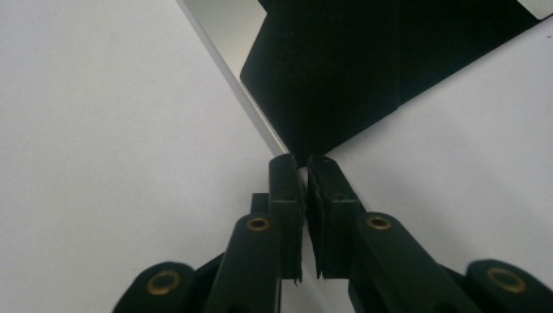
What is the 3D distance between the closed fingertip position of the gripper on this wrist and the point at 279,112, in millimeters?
28

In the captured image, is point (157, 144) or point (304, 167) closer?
point (304, 167)

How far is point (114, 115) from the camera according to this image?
0.123m

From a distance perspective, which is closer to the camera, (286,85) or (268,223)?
(268,223)

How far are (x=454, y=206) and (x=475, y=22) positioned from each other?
9.0cm

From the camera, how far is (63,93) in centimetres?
12.6

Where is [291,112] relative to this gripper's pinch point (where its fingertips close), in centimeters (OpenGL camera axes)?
(-0.2, 2.5, -1.0)

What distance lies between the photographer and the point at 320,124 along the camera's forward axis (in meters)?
0.121

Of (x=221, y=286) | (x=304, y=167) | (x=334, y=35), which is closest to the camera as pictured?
(x=221, y=286)

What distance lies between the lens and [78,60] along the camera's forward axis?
131mm

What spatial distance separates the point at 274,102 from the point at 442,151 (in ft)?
0.242

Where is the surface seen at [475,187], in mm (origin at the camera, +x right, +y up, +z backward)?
(80, -12, -113)

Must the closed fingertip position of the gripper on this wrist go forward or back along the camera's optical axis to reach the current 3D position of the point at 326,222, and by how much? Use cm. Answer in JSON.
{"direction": "back", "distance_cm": 4.1}

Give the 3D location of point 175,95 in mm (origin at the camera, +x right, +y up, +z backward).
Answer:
(-44, 27, -125)

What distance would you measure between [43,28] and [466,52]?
201mm

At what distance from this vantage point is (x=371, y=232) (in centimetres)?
6.3

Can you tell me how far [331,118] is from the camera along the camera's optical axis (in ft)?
0.401

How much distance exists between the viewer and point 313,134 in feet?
0.385

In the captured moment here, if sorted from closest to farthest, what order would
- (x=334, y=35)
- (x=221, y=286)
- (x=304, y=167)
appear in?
1. (x=221, y=286)
2. (x=304, y=167)
3. (x=334, y=35)

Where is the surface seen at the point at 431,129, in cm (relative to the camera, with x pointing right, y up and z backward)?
(6.6, 1.1, -12.0)

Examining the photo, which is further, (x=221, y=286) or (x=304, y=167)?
(x=304, y=167)

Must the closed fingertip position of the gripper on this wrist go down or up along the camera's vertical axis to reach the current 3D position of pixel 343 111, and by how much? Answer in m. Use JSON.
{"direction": "up", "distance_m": 0.026}

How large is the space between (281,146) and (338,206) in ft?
0.172

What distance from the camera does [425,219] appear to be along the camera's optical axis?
11.0cm

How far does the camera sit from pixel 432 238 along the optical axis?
0.108 meters

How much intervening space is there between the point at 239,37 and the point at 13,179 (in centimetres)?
11.3

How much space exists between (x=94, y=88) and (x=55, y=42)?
34mm
